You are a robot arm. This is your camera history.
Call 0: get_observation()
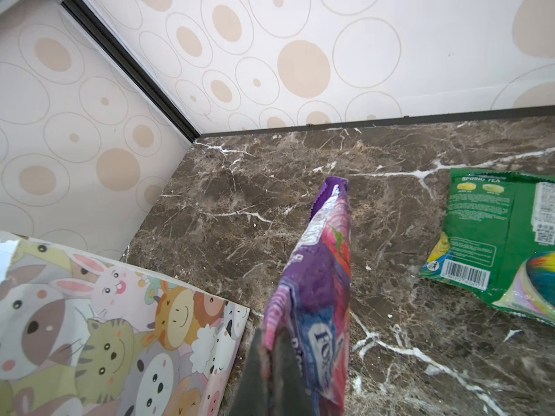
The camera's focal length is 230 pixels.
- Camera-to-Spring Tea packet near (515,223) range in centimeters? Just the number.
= 24.0
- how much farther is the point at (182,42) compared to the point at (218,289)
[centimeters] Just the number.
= 8.9
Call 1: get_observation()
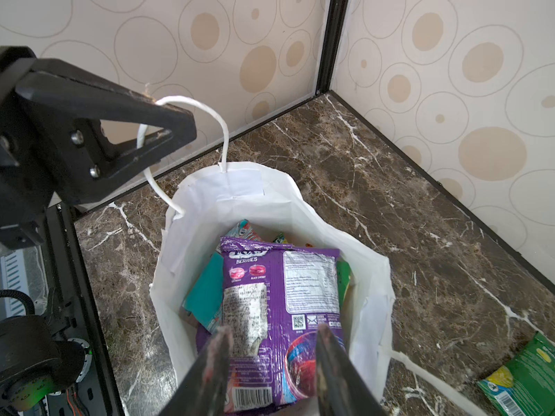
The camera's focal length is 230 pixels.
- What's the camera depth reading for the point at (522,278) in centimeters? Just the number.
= 45.0
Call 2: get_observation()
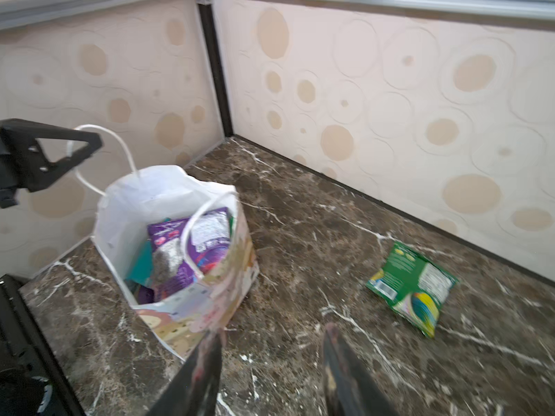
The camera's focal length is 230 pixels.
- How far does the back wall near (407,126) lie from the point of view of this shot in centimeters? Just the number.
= 53.8
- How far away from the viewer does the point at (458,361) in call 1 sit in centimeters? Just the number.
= 38.7
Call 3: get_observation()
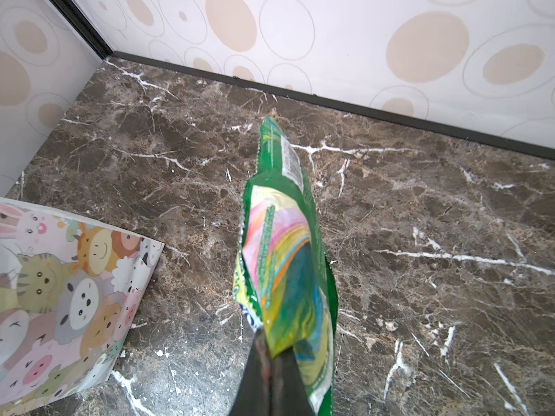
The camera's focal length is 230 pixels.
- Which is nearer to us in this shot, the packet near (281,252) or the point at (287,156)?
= packet near (281,252)
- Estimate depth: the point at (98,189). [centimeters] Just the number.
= 47.2
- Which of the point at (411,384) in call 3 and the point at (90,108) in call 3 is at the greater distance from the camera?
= point at (90,108) in call 3
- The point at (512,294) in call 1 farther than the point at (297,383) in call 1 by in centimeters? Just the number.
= 23.6
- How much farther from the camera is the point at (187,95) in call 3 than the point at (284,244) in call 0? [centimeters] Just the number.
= 13.6
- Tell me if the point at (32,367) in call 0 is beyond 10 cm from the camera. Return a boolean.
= true
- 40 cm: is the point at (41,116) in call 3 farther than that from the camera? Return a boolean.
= true
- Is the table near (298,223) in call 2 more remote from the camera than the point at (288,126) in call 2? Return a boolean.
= false
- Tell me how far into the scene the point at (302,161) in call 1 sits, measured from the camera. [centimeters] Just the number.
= 56.5
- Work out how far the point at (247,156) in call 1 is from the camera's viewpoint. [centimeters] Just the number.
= 56.9
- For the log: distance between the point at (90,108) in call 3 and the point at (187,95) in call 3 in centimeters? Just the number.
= 25.3
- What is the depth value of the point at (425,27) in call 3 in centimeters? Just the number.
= 32.5
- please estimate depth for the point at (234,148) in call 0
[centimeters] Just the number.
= 58.6
